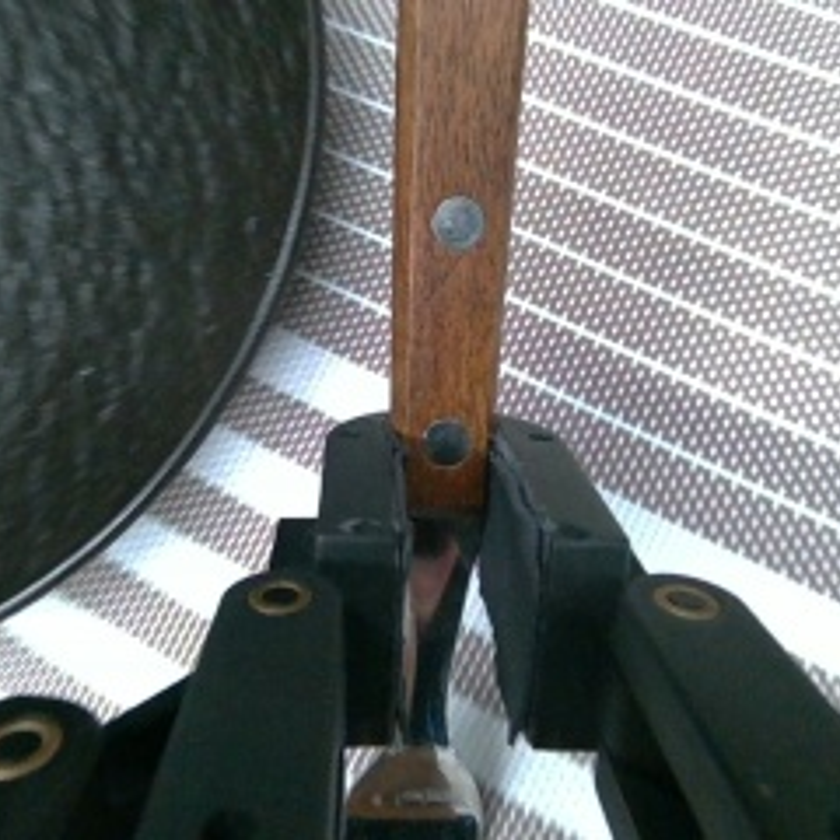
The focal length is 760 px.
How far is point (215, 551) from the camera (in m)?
0.15
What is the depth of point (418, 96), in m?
0.08
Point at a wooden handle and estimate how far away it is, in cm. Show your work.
Position in the image: (460, 61)
Edge pixels: (393, 251), (505, 259)
Size in pixels = sqrt((505 - 393)^2 + (259 - 251)^2) = 112 px
Real size: about 1.2 cm
Distance from the camera = focal length * real size / size in pixels = 760 * 1.2 / 112 = 8.1 cm
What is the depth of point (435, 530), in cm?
9.7
